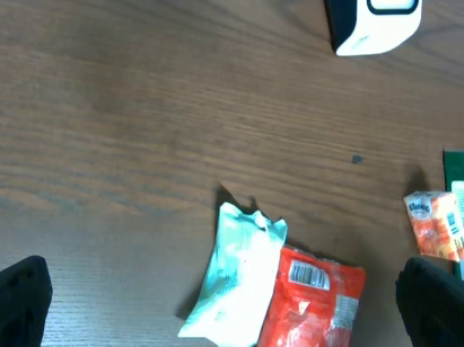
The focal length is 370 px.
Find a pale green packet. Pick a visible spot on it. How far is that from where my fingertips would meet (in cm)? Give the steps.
Where the fingertips would meet: at (217, 277), depth ~ 9.5 cm
Pale green packet: at (226, 317), depth ~ 33.6 cm
Forward = object depth - fingertip depth = 33.6 - 9.5 = 24.1 cm
Right of the fingertips ~ 0.6 cm
Down from the fingertips ~ 12.2 cm
Straight-line distance = sqrt(forward**2 + right**2 + down**2) = sqrt(24.1**2 + 0.6**2 + 12.2**2) = 27.0 cm
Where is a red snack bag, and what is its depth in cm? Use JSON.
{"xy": [320, 284], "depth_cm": 36.5}
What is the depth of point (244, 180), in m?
0.386
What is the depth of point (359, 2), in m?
0.379
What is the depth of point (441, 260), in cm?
45.4
